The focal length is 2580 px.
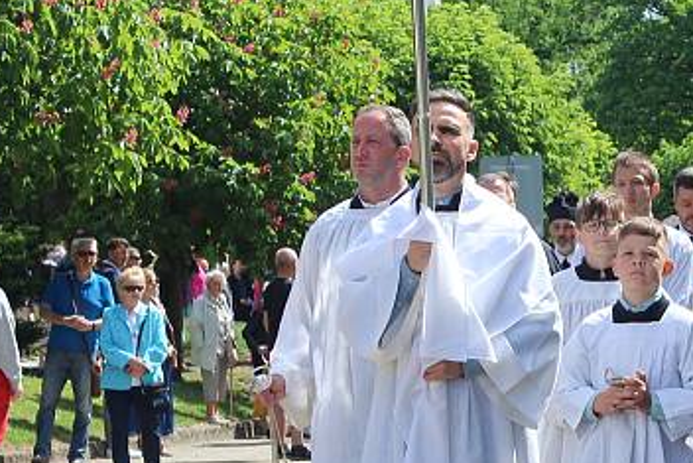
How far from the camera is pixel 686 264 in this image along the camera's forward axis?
38.5ft

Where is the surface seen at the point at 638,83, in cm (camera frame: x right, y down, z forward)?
(725, -366, 6385)

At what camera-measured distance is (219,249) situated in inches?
1508

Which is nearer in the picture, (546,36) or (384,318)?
(384,318)

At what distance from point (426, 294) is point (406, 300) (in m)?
0.18

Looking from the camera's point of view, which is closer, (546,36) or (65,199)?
(65,199)

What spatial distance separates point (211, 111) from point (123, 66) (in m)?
12.4

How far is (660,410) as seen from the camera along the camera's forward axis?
30.4ft

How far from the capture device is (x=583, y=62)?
73.8 meters

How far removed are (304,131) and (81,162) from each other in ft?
37.9

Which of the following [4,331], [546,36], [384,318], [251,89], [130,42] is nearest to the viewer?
[384,318]

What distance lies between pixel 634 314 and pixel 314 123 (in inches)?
1100

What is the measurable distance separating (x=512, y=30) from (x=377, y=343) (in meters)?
63.3

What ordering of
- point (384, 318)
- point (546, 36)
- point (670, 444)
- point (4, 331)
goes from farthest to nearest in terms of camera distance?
point (546, 36) → point (4, 331) → point (670, 444) → point (384, 318)

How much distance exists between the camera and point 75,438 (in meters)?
22.5

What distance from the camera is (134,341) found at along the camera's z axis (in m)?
20.4

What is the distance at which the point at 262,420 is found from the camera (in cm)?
2947

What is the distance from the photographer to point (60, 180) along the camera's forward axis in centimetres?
2995

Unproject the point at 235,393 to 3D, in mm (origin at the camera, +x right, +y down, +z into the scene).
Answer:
(-1463, 2124, 33931)

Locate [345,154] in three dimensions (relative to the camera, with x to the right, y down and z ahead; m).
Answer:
(-0.01, -1.14, 38.43)

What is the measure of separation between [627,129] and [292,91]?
1059 inches

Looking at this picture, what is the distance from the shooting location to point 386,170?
8443mm

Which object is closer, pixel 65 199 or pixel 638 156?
pixel 638 156
